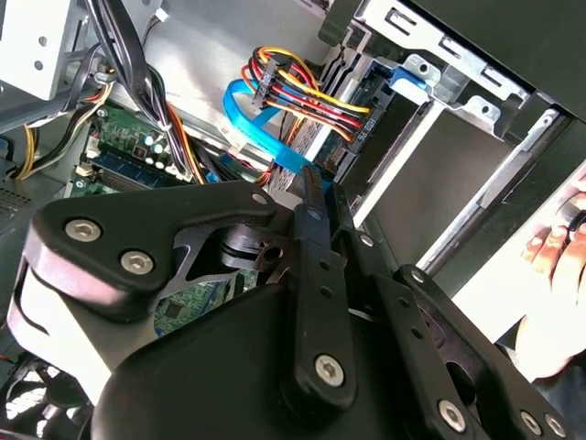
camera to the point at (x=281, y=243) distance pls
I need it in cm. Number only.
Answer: 11.8
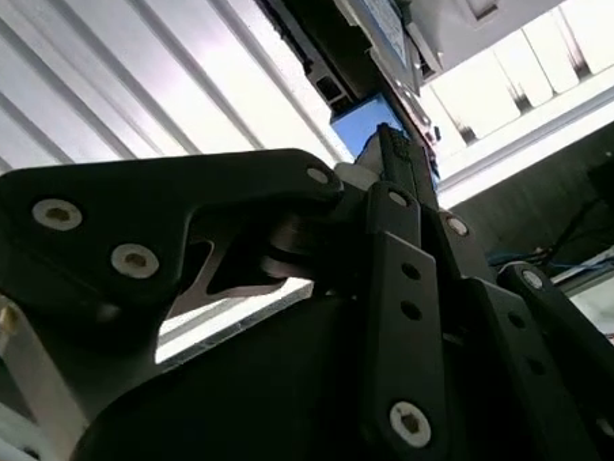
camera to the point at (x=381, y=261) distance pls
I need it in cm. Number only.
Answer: 9.4
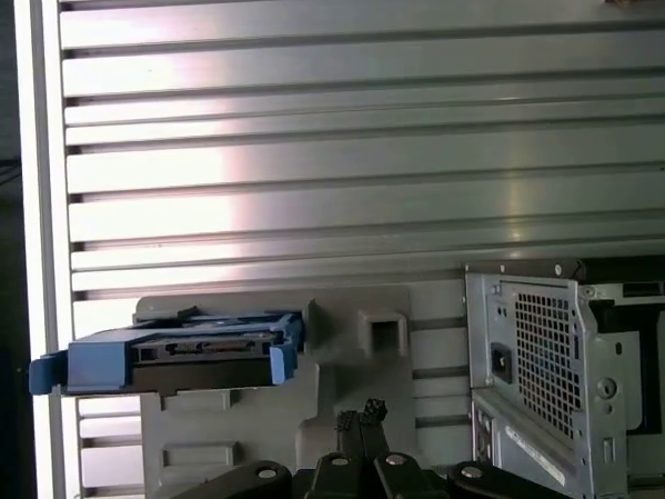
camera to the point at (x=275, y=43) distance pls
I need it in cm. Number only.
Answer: 36.5
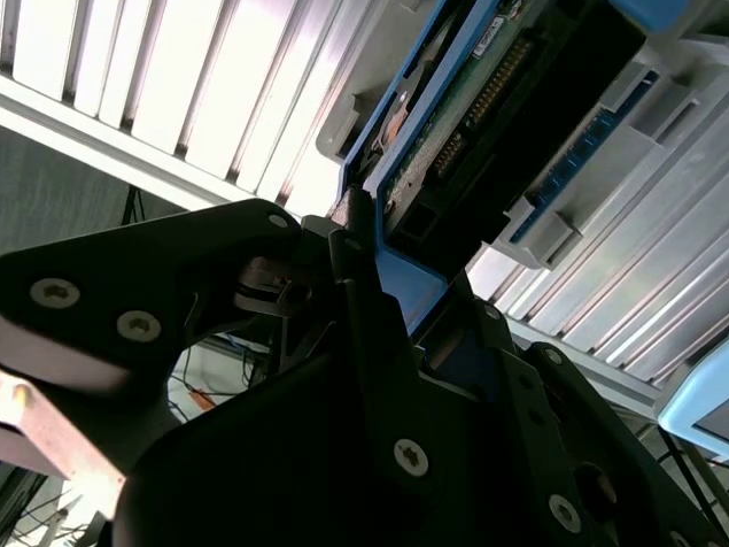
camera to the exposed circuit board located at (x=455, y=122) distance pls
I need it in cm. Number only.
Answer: 11.6
